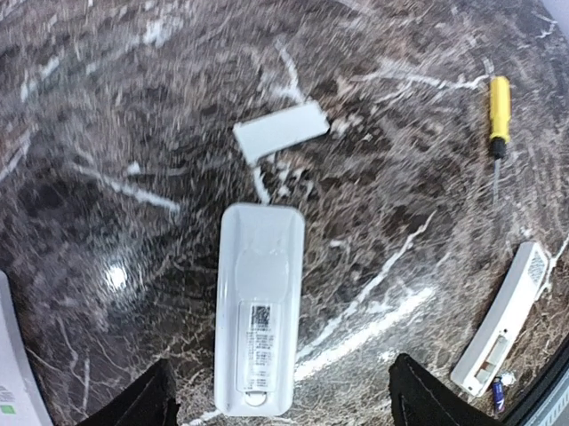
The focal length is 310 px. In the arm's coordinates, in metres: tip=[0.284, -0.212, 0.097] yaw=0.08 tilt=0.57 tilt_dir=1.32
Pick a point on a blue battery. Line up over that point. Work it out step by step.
Blue battery: at (496, 385)
Going straight down, the gripper lands at: (257, 326)
Offset right in the image: about 0.222 m
Offset up in the image: about -0.097 m
Image right, in the arm's axes = (cos(yaw), sin(yaw)) = (cos(0.08), sin(0.08)) = (0.997, 0.080)
Image up, in the arm's axes = (-sin(yaw), cos(yaw)) = (-0.080, 0.997)
Move = offset right * image right + offset up * image up = 0.222 * (0.997, 0.080) + (-0.097) * (-0.080, 0.997) = (0.229, -0.079) m
New position = tip + move = (0.284, -0.212) + (0.229, -0.079) = (0.513, -0.291) m
Distance to move = sqrt(0.229^2 + (-0.079)^2) = 0.242 m
Lined up before the move (within 0.02 m)? 0.242 >= 0.02, so no
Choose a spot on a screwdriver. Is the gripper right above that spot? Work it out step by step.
Screwdriver: at (500, 106)
Going straight down, the gripper lands at: (257, 326)
Offset right in the image: about 0.240 m
Offset up in the image: about 0.172 m
Image right, in the arm's axes = (cos(yaw), sin(yaw)) = (cos(0.08), sin(0.08)) = (0.997, 0.080)
Image up, in the arm's axes = (-sin(yaw), cos(yaw)) = (-0.080, 0.997)
Move = offset right * image right + offset up * image up = 0.240 * (0.997, 0.080) + 0.172 * (-0.080, 0.997) = (0.226, 0.191) m
New position = tip + move = (0.284, -0.212) + (0.226, 0.191) = (0.510, -0.021) m
Distance to move = sqrt(0.226^2 + 0.191^2) = 0.296 m
Lined up (within 0.02 m)? 0.296 >= 0.02, so no
